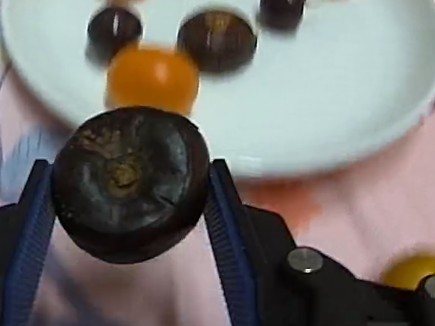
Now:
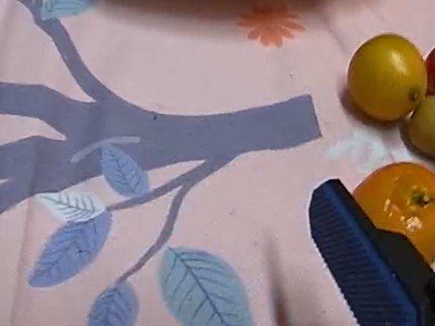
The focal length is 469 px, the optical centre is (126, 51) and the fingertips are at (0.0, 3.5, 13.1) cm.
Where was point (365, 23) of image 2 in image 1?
[388, 200]
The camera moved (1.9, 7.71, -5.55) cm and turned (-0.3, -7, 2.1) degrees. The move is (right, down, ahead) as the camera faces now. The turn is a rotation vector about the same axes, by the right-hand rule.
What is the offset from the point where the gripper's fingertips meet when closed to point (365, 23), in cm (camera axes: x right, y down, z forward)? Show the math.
Same point in image 1: (388, 200)
Lens distortion: too large to triangulate
Depth by eye ≈ 22.7 cm
Right of the camera ≈ 12.7 cm
Down from the camera ≈ -1.5 cm
From the fingertips = (right, down, depth) − fingertips = (12.7, -1.5, 22.7) − (0.0, 3.5, 13.1) = (12.7, -5.0, 9.6) cm
Between the fingers? no
